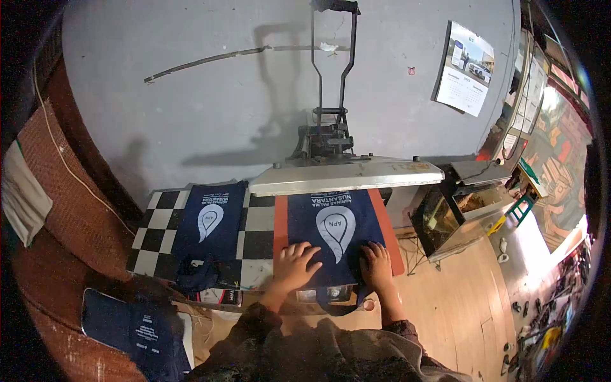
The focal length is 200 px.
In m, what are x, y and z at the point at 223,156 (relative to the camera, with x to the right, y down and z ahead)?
(-0.378, -0.160, 0.872)

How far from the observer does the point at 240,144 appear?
83.9 centimetres

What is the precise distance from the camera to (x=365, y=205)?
2.152 feet

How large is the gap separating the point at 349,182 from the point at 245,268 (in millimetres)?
544

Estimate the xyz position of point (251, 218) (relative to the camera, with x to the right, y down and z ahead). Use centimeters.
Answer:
(-21.3, 12.1, 80.4)

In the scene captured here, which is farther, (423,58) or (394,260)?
(423,58)

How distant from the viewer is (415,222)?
1102 mm

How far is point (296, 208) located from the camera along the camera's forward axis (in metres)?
0.676

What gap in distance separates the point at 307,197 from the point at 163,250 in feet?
2.178

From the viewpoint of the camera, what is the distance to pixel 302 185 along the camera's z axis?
0.323 metres

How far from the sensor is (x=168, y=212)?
817mm

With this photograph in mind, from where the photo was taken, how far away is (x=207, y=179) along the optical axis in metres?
0.942

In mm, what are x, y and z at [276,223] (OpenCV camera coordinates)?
(-81, 108, 613)

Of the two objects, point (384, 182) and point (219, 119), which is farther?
point (219, 119)

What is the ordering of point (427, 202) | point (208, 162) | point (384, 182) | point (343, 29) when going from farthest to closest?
point (427, 202) > point (208, 162) > point (343, 29) > point (384, 182)

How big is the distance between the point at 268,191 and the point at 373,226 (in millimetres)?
422

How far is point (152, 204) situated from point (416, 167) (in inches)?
46.43

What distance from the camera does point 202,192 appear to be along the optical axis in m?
0.901

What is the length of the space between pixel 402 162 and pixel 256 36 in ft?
2.087

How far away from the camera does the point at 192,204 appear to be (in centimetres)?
84.1

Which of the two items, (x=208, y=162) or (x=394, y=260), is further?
(x=208, y=162)

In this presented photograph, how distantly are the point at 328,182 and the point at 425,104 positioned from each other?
776mm

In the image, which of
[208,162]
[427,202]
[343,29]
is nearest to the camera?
[343,29]
